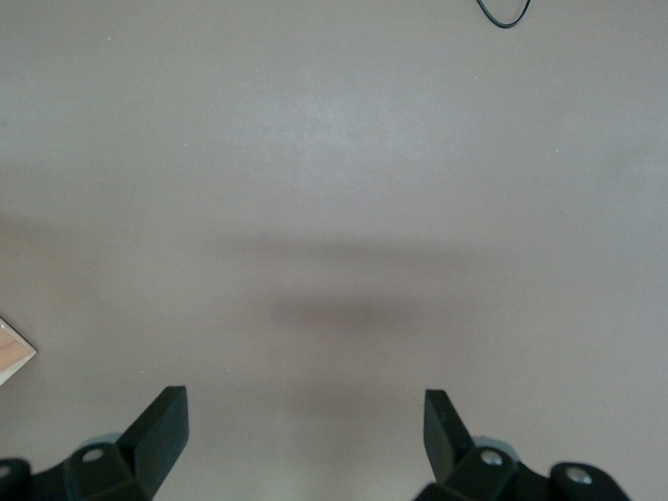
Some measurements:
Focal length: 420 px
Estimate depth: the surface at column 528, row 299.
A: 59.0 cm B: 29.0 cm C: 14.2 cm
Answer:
A: 59.0 cm
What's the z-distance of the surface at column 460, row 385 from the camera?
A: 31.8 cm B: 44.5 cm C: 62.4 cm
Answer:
C: 62.4 cm
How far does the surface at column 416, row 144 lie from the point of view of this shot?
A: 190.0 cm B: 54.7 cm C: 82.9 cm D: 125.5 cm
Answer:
B: 54.7 cm
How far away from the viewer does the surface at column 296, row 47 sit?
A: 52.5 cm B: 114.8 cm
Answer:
A: 52.5 cm
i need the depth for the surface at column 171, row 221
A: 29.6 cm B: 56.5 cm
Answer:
B: 56.5 cm
